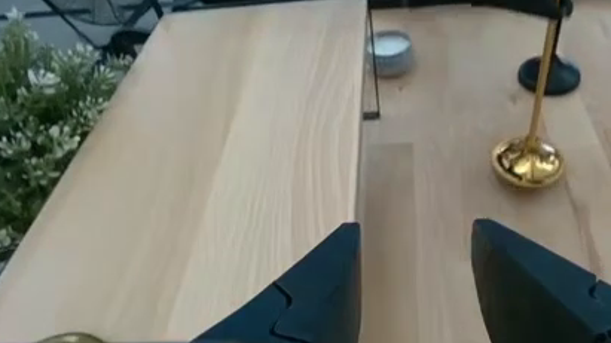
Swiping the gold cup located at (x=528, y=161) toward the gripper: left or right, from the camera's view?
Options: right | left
left
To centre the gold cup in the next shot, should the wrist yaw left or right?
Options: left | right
right
